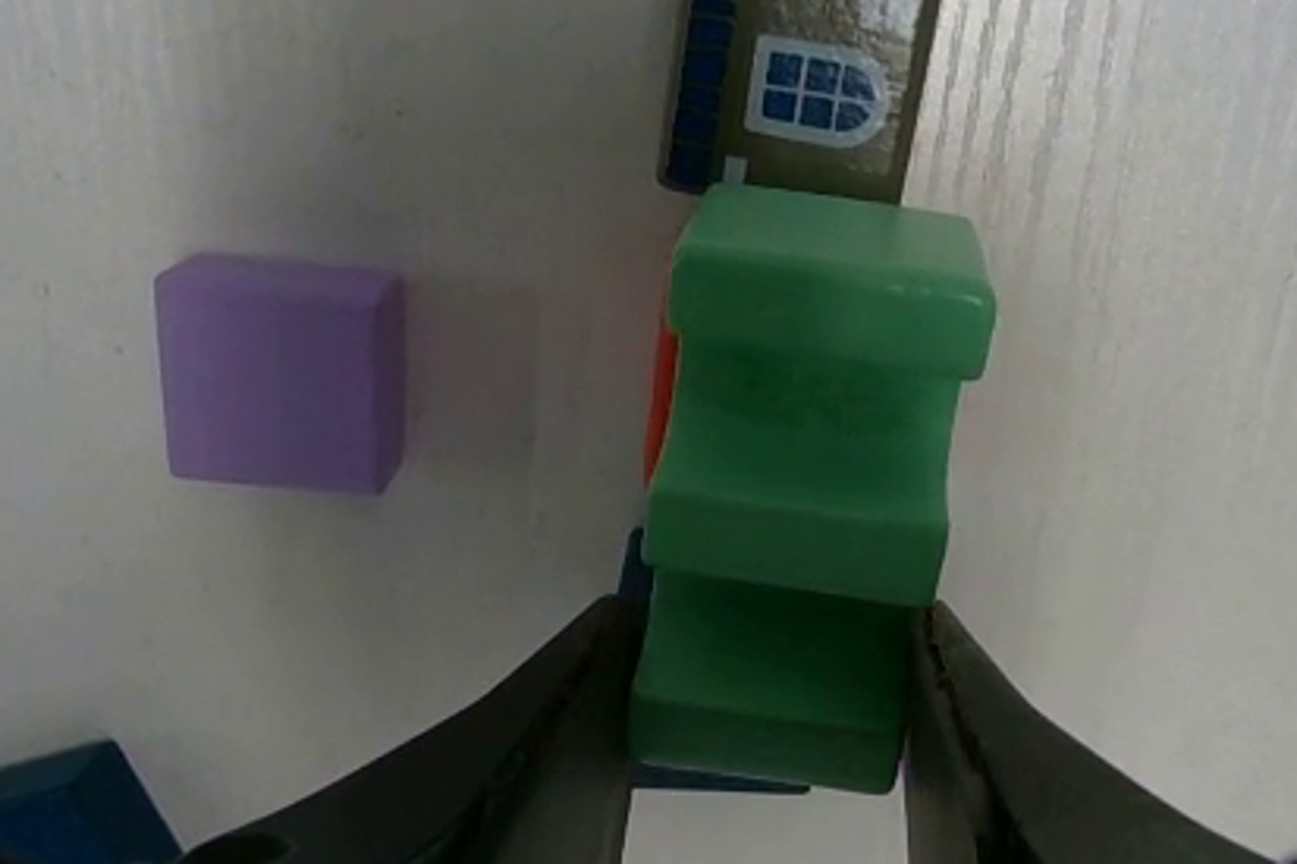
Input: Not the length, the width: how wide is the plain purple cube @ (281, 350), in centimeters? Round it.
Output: 3 centimeters
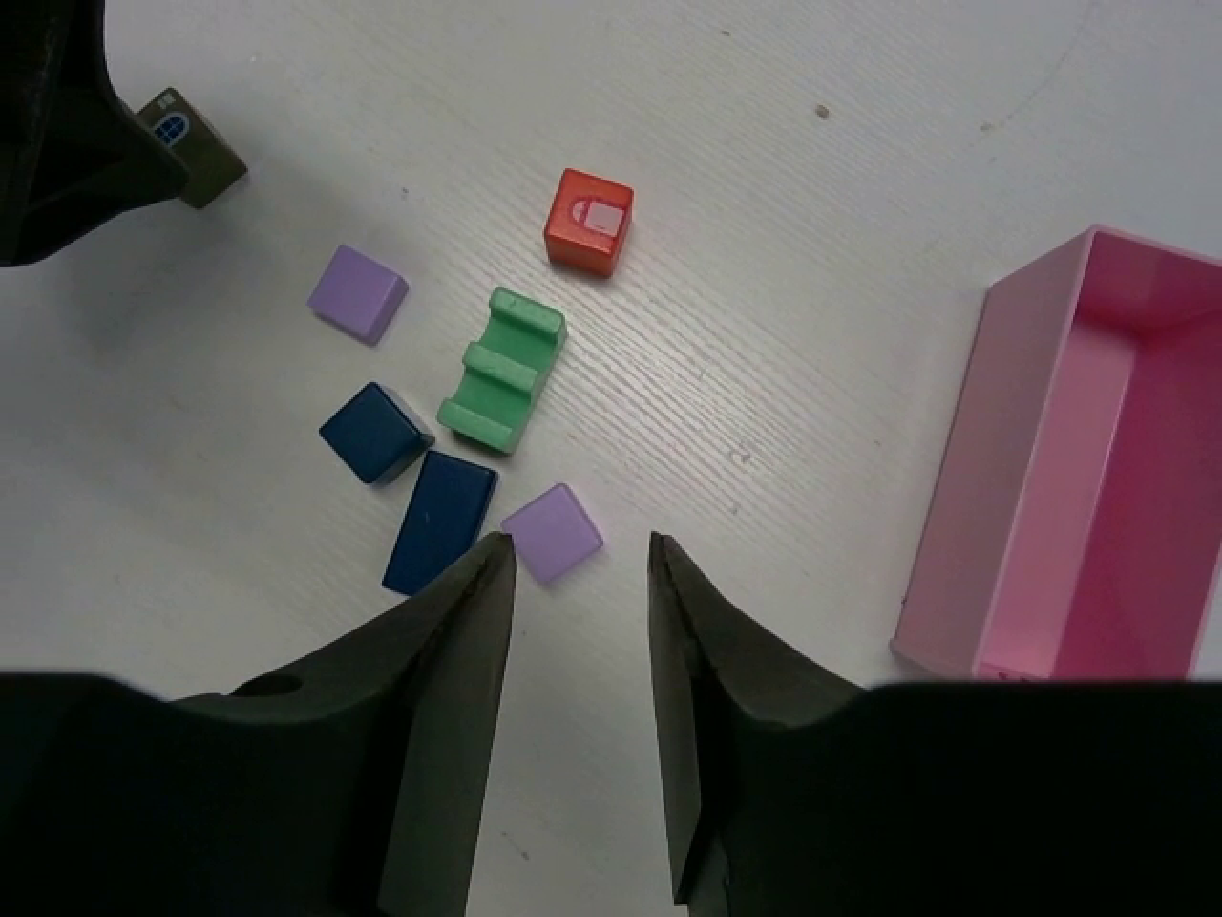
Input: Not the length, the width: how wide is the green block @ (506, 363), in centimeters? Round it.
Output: 3 centimeters
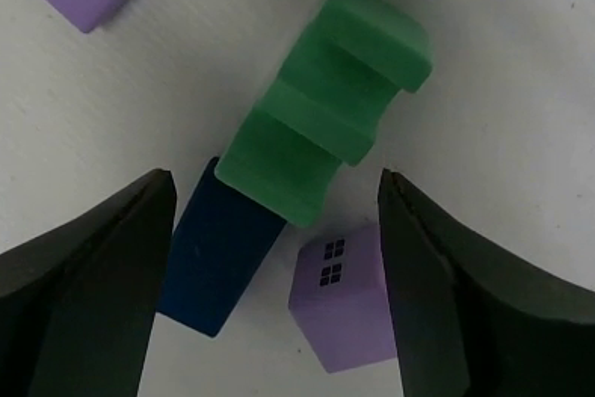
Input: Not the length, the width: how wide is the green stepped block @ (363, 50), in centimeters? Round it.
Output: 3 centimeters
